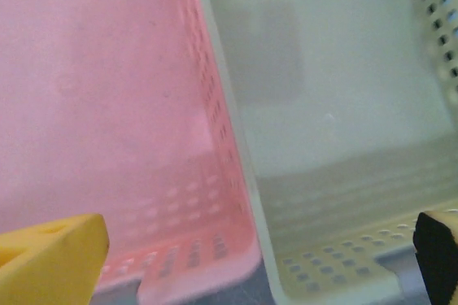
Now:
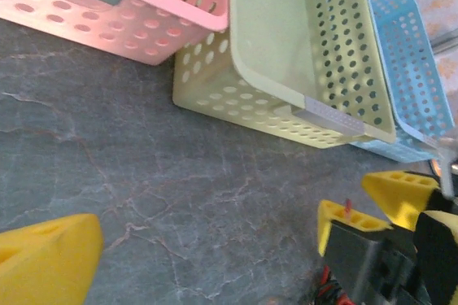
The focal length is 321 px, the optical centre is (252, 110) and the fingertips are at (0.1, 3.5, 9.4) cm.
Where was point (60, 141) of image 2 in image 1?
out of view
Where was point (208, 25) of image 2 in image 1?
[234, 277]
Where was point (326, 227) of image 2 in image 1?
out of view
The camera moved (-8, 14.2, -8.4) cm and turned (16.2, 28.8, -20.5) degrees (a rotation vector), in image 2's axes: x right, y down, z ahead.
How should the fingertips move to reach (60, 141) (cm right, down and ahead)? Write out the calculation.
Same point in image 1: out of view, so can't triangulate
Depth by eye ≈ 18.5 cm
Right of the camera = (x - centre x) · depth / focal length = (60 - 252) · 18.5 / 321 = -11.1 cm
Down from the camera = (y - centre y) · depth / focal length = (141 - 110) · 18.5 / 321 = 1.8 cm
Offset = (right, down, depth) - fingertips = (-11.1, 1.8, 18.5) - (0.1, 3.5, 9.4) = (-11.2, -1.7, 9.1) cm
Between the fingers? no
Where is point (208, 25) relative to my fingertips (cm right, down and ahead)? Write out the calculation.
Same point in image 1: (234, 277)
Lens distortion: small
Corrected for the turn = (234, 277) rotated by (-16.2, -28.8, 20.5) degrees = (-100, 424)
Parallax in y = 424 - 25 = 399 px
Pixels from centre = 424 - 110 = 314 px
Depth = (focal length · move down - pixels from centre · move ahead) / parallax = (321 · 14.2 - 314 · (-8.4)) / 399 = (4558.2 - (-2637.6)) / 399 = 7195.8 / 399 = 18.0 cm
Right of the camera = (x - centre x) · depth / focal length = (208 - 252) · 18.0 / 321 = -2.5 cm
Down from the camera = (y - centre y) · depth / focal length = (25 - 110) · 18.0 / 321 = -4.8 cm
Offset = (right, down, depth) - fingertips = (-2.5, -4.8, 18.0) - (0.1, 3.5, 9.4) = (-2.6, -8.3, 8.6) cm
Between the fingers? no
